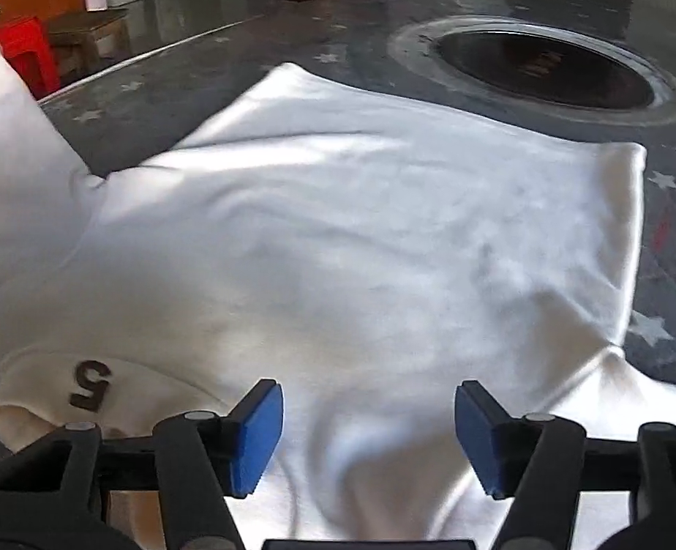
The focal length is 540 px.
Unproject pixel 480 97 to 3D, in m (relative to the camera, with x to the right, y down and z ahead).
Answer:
(0.115, -0.144, 0.414)

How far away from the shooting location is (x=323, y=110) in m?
0.371

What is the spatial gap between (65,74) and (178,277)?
1986mm

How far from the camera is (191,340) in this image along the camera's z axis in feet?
0.706

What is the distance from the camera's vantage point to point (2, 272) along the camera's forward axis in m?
0.247

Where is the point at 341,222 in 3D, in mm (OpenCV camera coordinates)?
(2, -27, 275)

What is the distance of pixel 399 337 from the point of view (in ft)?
0.710

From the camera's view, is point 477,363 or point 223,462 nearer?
point 223,462

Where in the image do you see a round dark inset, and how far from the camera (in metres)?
(541, 67), 0.486 metres

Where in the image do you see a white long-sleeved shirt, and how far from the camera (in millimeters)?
(369,236), 266 millimeters

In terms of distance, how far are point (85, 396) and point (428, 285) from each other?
0.150m

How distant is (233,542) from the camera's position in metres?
0.058

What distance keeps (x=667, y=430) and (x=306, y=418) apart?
0.131 metres

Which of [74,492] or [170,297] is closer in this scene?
[74,492]

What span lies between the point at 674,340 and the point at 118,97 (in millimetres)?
443

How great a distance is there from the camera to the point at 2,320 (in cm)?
22.3

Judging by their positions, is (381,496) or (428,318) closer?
(381,496)

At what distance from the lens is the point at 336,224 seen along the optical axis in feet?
0.896

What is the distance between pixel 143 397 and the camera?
185 mm
